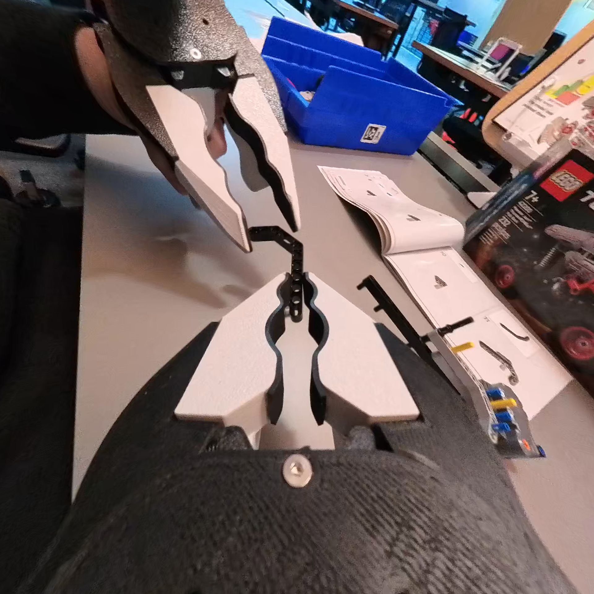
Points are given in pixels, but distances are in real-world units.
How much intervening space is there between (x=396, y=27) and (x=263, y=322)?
13.039 feet

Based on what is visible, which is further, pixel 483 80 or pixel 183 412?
pixel 483 80

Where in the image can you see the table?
(557, 489)

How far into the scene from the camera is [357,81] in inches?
13.69

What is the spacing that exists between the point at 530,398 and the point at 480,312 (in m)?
0.092

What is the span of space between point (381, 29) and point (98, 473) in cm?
415.7

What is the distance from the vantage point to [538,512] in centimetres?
17.3

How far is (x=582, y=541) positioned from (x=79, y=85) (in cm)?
47.3

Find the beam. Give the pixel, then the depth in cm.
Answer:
(297, 257), 16.1 cm

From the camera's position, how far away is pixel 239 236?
0.161 meters

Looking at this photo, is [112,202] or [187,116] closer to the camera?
[187,116]

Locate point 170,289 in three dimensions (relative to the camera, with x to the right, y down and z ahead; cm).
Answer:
(-9.7, -0.6, 19.0)

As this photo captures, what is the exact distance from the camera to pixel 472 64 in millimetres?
1776

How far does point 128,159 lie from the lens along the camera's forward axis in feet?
0.854

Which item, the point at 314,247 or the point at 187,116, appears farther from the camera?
the point at 314,247

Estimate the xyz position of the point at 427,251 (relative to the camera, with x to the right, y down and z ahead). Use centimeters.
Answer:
(16.6, -5.8, 31.7)

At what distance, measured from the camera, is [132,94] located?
133 millimetres

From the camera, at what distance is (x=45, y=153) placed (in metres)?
0.294

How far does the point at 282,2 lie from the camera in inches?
45.36
